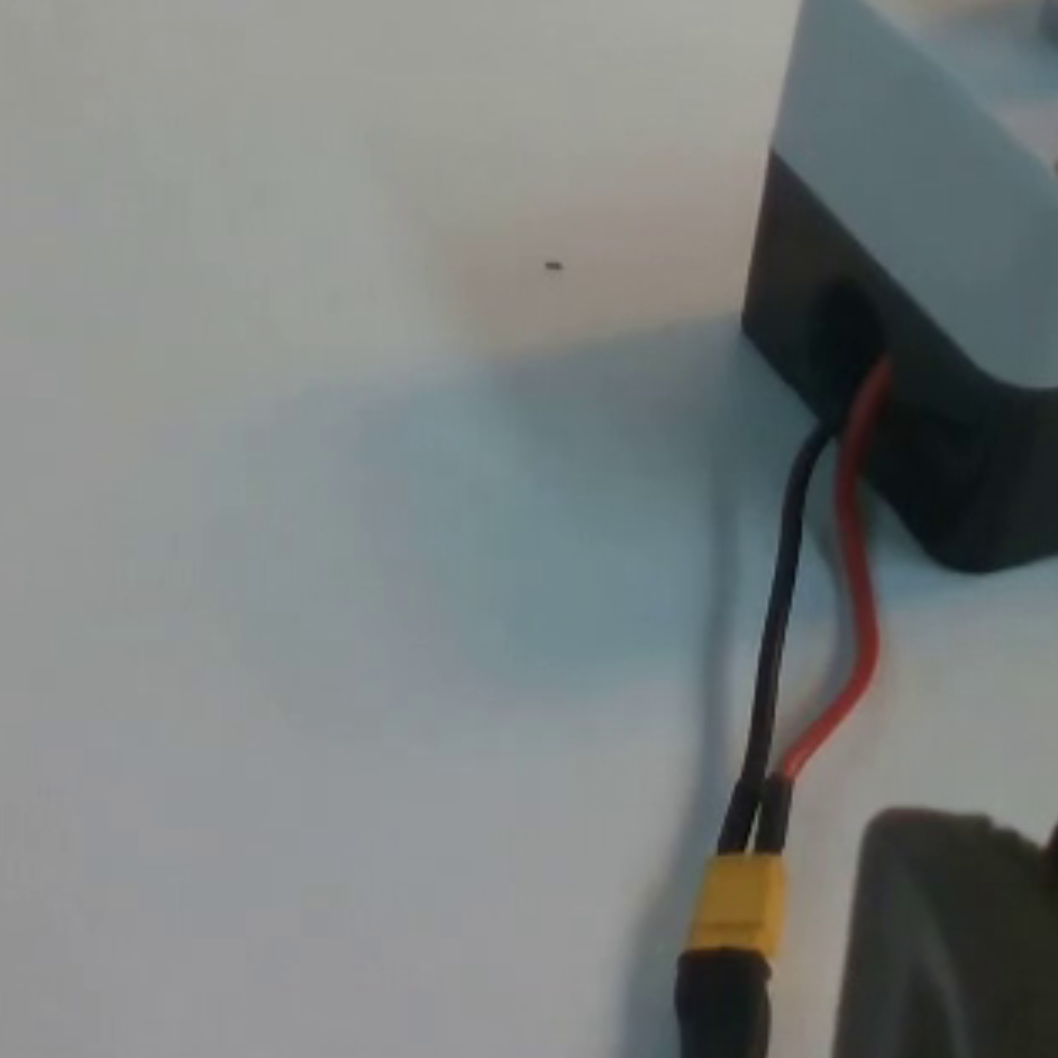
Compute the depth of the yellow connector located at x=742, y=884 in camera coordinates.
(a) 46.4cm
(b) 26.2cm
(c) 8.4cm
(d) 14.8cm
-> (b)
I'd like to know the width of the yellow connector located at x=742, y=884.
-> 1.0cm
